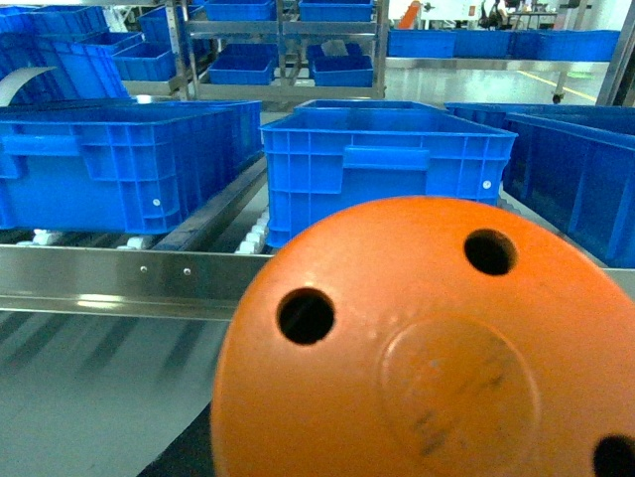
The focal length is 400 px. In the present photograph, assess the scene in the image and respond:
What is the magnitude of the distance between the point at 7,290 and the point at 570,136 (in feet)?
2.899

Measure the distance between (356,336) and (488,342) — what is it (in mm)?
22

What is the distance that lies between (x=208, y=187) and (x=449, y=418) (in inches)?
29.64

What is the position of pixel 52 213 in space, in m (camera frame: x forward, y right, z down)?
(0.588, -0.407, -0.049)

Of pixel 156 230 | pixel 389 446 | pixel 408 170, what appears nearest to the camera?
pixel 389 446

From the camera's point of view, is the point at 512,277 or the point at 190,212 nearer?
the point at 512,277

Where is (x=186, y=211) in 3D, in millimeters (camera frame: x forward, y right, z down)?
(644, -225, -57)

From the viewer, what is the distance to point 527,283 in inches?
2.85

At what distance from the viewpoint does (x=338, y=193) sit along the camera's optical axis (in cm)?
51.4

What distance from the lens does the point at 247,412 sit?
6.6cm

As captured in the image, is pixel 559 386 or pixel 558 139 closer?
pixel 559 386

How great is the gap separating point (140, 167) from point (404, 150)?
1.182 feet

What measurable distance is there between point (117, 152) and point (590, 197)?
0.678 meters

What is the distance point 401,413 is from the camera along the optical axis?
63mm

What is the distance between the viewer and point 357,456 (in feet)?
0.197

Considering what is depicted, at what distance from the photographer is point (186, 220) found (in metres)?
0.645

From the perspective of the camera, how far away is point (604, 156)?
55.2 centimetres

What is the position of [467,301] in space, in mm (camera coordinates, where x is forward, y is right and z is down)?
(71, 26, 10)

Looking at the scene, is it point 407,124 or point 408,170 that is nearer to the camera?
point 408,170

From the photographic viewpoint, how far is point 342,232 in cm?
8.2

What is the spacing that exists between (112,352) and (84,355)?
0.056 m

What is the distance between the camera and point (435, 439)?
0.060 meters

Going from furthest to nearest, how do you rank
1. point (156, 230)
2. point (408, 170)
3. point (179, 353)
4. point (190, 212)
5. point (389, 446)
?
point (179, 353), point (190, 212), point (156, 230), point (408, 170), point (389, 446)
